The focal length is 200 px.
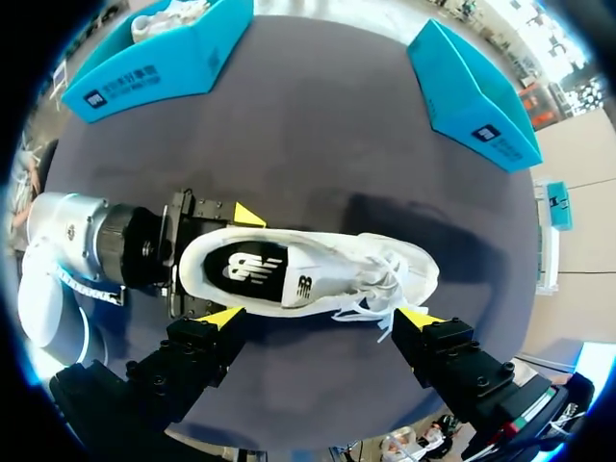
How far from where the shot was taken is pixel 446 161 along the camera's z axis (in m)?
0.316

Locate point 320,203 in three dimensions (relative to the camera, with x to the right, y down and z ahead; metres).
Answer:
(-0.001, -0.042, 0.258)

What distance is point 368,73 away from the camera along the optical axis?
0.293 m

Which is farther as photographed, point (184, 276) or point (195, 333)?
point (184, 276)

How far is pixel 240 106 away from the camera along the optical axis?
0.786ft

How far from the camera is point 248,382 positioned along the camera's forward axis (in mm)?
221

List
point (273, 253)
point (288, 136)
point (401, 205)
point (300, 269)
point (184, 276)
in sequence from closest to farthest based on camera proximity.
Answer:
point (184, 276), point (300, 269), point (273, 253), point (288, 136), point (401, 205)

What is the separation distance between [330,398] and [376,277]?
23.3cm

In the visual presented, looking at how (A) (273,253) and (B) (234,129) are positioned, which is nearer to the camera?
(A) (273,253)

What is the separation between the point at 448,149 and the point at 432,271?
0.263m

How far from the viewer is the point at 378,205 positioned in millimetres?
276

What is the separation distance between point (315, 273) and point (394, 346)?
0.724 feet

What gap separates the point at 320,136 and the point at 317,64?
171 mm

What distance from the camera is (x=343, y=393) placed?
249 mm

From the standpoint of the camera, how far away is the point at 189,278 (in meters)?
0.113

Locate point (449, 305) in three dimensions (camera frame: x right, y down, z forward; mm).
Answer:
(235, 126, 301)

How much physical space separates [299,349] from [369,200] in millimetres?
225

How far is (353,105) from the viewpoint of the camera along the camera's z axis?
0.279 m

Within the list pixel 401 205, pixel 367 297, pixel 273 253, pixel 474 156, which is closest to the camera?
pixel 367 297

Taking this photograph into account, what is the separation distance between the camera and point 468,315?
12.35 inches

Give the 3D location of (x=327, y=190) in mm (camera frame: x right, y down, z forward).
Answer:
(8, -61, 261)

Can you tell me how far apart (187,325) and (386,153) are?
0.318 m

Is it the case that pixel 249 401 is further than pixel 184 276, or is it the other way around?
pixel 249 401
